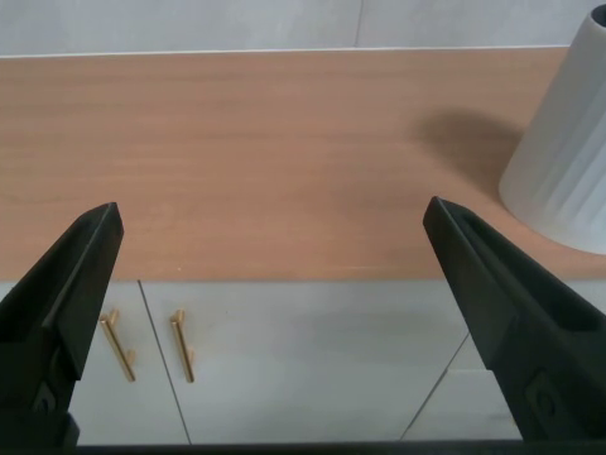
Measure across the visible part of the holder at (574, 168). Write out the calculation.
Physical span ≈ 20.3 cm
Endpoints: (574, 37), (574, 248)
Span in pixels = 248 - 37 = 211 px
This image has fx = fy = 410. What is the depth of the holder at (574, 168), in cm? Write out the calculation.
Distance = focal length × physical span / span in pixels = 410 × 20.3 / 211 = 39.4 cm
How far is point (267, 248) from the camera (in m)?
0.429
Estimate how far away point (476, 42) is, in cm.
83.8
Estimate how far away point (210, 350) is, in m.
0.561
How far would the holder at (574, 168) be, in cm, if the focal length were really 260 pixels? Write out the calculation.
Distance = focal length × physical span / span in pixels = 260 × 20.3 / 211 = 25.0 cm
